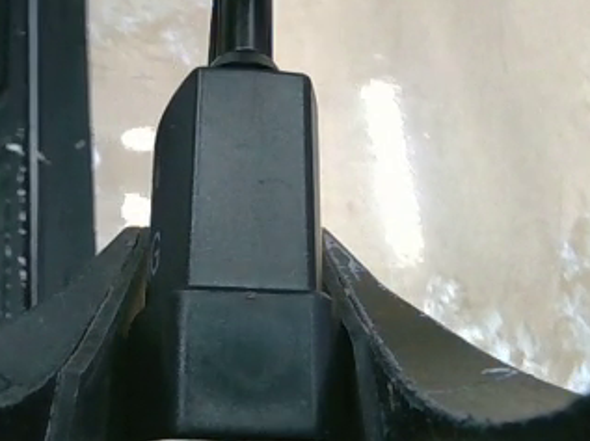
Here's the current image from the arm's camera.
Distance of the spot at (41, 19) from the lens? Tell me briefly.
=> The estimated depth of the spot at (41, 19) from the camera is 17.9 inches.
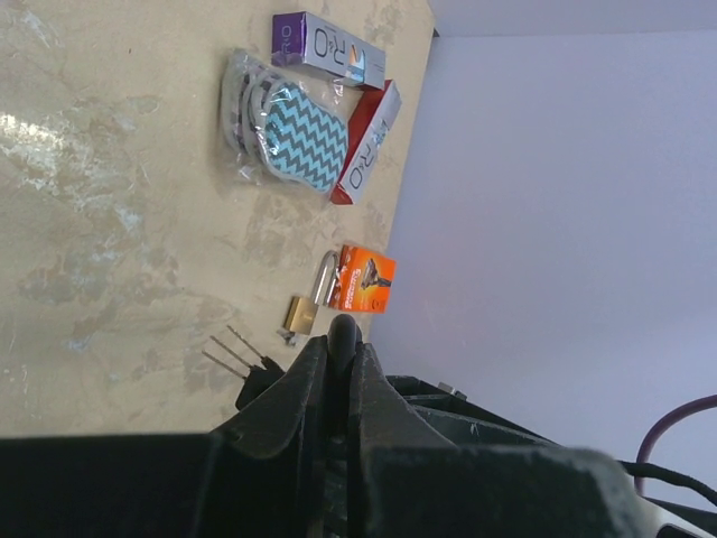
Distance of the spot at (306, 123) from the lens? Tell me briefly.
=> The estimated depth of the spot at (306, 123) from the camera is 16.7 inches.
